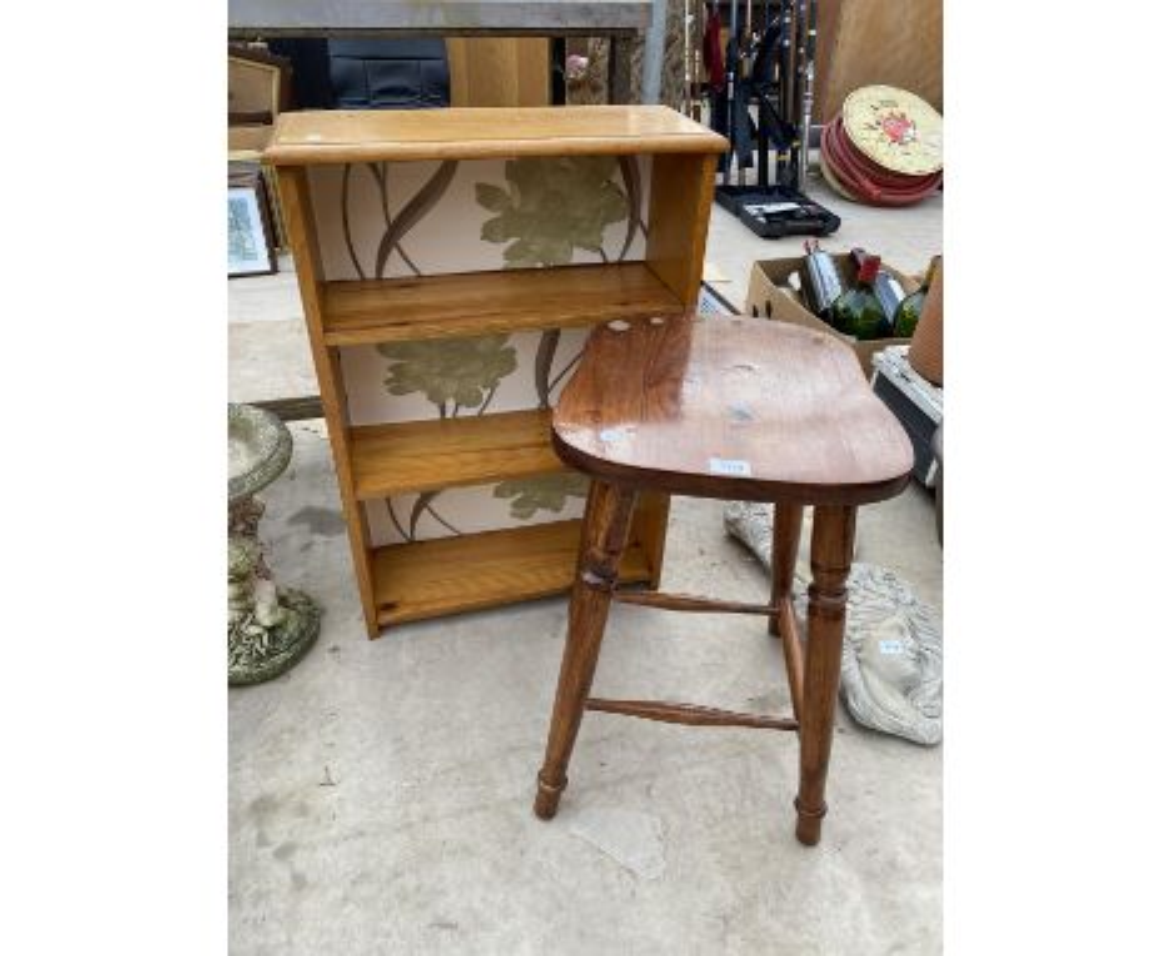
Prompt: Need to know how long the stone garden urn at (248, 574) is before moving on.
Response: 0.41 m

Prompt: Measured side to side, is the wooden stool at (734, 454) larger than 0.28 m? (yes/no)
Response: yes

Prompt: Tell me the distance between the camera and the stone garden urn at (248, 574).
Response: 1.61 m

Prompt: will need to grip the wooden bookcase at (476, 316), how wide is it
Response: 0.56 m

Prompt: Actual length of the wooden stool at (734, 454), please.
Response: 0.60 m

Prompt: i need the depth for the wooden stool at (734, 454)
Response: 1.14 m

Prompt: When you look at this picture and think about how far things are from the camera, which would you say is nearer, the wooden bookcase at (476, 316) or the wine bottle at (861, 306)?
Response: the wooden bookcase

